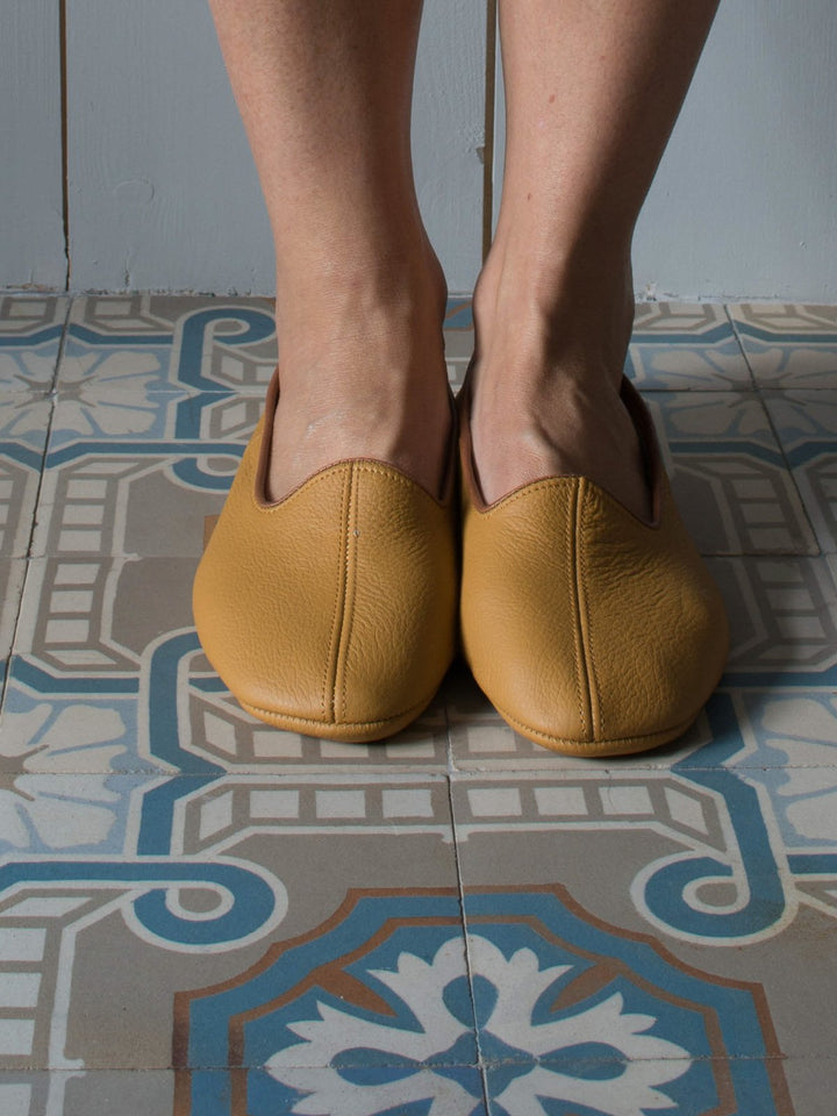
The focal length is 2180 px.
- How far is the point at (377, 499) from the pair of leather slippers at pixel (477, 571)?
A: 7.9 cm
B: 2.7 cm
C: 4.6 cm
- C
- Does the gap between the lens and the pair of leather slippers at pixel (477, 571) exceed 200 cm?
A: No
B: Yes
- A
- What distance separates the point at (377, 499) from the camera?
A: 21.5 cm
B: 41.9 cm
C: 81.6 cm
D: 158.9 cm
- C
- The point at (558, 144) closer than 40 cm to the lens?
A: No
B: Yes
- A
